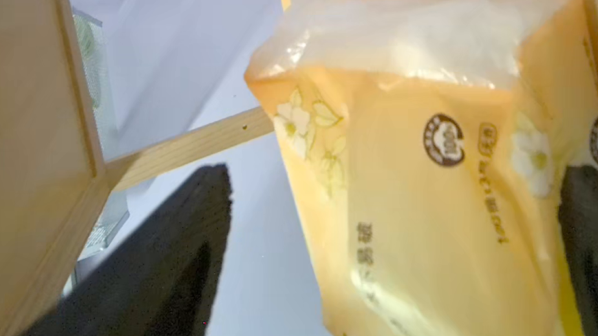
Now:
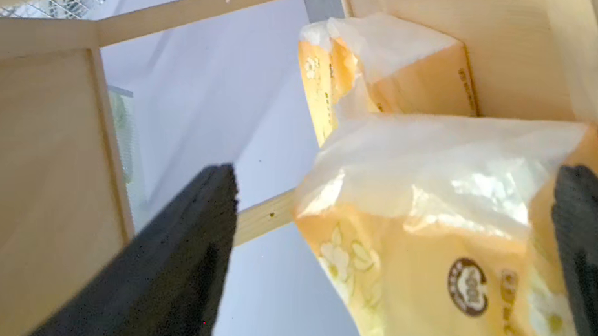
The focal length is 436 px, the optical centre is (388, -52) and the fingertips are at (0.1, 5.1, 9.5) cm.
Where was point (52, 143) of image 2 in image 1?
[1, 28]
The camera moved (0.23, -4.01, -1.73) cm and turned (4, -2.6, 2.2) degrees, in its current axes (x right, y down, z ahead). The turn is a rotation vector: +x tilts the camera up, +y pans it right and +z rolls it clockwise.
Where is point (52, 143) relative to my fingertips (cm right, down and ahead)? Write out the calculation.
Match in image 1: (1, 28)
Lens distortion: small, but non-square pixels can throw off triangulation
Depth by eye ~ 22.6 cm
Right of the camera ~ -17.5 cm
Down from the camera ~ 9.5 cm
Offset = (right, down, depth) - fingertips = (-17.5, 9.5, 22.6) - (0.1, 5.1, 9.5) = (-17.6, 4.4, 13.1) cm
Between the fingers? no
